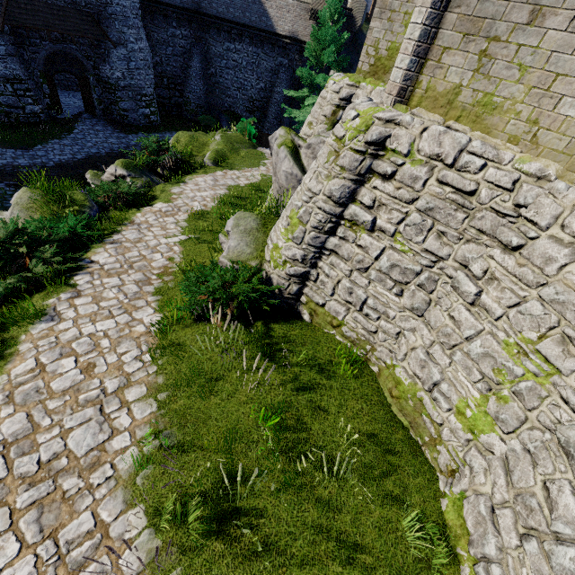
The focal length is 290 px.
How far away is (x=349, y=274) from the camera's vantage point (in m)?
6.07

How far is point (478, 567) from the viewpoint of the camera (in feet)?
11.9

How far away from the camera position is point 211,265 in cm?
711

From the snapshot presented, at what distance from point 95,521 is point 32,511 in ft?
2.48

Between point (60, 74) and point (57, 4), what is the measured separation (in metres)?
9.64

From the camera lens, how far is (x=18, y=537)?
11.0 feet

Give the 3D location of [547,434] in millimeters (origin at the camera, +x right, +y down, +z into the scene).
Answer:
(3272, 1848, 3617)

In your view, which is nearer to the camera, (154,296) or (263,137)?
(154,296)

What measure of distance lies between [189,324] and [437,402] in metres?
4.91

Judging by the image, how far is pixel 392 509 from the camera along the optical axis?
4.27 m

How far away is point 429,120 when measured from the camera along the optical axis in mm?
4770

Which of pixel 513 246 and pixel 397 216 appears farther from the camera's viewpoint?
pixel 397 216

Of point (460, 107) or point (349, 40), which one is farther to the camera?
point (349, 40)

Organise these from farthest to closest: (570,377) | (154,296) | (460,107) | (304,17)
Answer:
(304,17) → (154,296) → (460,107) → (570,377)

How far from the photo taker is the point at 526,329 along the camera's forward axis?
12.8 ft

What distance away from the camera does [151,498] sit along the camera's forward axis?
3.81 meters

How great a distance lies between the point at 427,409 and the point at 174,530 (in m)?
4.22

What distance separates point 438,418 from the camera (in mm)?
4848

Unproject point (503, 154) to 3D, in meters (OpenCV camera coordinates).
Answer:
(3.15, -1.93, 4.20)

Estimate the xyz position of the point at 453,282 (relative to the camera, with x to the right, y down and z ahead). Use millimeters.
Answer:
(2806, -84, 4867)

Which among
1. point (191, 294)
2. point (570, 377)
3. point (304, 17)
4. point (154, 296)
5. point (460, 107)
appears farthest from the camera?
point (304, 17)

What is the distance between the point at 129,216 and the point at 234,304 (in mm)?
6369

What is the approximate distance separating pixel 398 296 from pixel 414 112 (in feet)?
10.6
